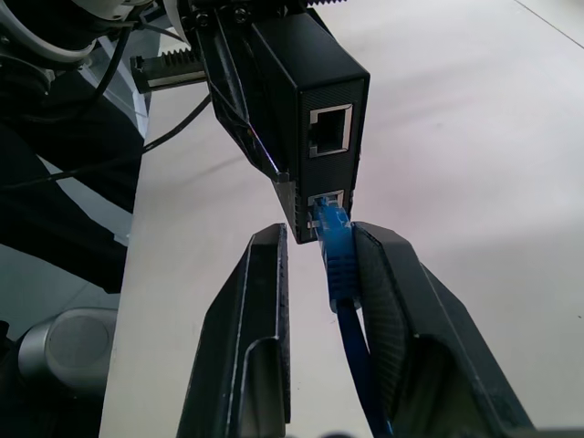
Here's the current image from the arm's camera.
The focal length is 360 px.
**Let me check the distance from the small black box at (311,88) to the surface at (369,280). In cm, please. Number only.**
4.6

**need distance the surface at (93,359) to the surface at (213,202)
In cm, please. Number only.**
22.2

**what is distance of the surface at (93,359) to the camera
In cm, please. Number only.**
35.6

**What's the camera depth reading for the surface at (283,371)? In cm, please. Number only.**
6.2

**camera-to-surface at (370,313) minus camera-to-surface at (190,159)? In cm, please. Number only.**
-23.3

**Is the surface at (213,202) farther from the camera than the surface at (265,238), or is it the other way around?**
surface at (213,202)

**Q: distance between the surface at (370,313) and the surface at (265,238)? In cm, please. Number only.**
2.9

